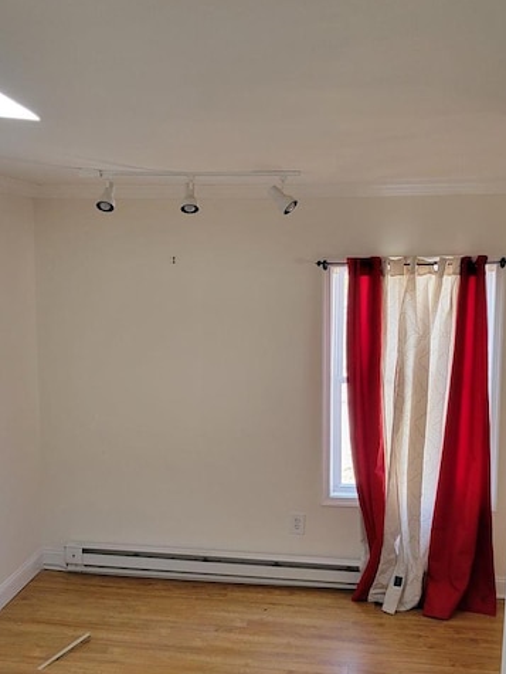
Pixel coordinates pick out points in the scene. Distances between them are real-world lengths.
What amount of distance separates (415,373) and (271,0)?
10.5 feet

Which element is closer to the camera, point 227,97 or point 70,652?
point 227,97

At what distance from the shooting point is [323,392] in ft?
14.9

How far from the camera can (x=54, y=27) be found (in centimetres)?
152

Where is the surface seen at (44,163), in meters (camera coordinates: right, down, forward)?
(-1.01, -0.83, 3.59)

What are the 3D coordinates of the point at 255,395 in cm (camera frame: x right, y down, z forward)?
(2, 36, 460)

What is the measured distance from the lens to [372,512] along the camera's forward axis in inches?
175

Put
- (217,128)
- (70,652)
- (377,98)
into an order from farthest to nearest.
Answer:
(70,652) > (217,128) > (377,98)

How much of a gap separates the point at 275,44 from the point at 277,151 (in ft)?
4.93

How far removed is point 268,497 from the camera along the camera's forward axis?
184 inches

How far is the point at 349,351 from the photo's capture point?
4.35 metres

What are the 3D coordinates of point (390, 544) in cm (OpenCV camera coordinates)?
(83, 126, 444)

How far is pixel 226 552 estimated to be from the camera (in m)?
4.73

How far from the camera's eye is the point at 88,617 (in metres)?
4.24

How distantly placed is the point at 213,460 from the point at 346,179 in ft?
6.28

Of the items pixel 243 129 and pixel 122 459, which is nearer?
pixel 243 129

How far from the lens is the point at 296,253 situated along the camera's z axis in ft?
14.7

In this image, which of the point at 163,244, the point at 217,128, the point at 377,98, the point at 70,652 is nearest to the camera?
the point at 377,98

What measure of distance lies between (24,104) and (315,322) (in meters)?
2.56

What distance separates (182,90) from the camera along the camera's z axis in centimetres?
204

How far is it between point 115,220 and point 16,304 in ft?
2.61

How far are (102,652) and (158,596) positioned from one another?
0.70 metres

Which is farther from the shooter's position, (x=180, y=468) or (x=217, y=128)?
(x=180, y=468)
